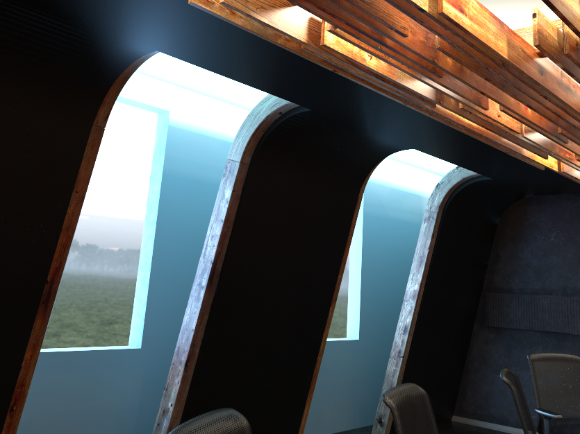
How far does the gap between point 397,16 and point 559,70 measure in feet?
4.88

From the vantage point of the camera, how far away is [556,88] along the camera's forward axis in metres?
3.67

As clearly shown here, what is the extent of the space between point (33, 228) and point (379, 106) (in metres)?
2.54

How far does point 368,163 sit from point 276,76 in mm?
2289

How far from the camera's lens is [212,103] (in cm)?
642

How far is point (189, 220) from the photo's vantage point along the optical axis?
20.3 ft

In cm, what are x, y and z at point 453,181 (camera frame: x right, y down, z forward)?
(199, -42, 740)

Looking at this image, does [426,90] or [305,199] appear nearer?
[426,90]

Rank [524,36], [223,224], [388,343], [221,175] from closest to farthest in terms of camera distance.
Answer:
1. [524,36]
2. [223,224]
3. [221,175]
4. [388,343]

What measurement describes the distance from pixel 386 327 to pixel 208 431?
6727 millimetres

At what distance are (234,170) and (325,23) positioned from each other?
221 cm

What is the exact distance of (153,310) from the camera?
5877 millimetres

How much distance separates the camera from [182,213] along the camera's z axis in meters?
6.13

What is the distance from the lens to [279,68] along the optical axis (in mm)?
3865

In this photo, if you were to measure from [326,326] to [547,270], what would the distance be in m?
3.52

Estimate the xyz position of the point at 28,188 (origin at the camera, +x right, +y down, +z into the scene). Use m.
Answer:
(-1.64, -0.18, 3.90)

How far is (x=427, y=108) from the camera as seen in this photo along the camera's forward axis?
4146mm

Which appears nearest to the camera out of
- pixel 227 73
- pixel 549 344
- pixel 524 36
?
pixel 524 36

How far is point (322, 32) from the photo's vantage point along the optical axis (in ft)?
10.2

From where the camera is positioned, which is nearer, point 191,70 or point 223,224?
point 223,224

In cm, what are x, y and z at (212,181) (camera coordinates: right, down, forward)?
(-81, -37, 642)

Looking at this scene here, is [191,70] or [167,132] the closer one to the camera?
[191,70]

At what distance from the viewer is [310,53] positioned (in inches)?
131
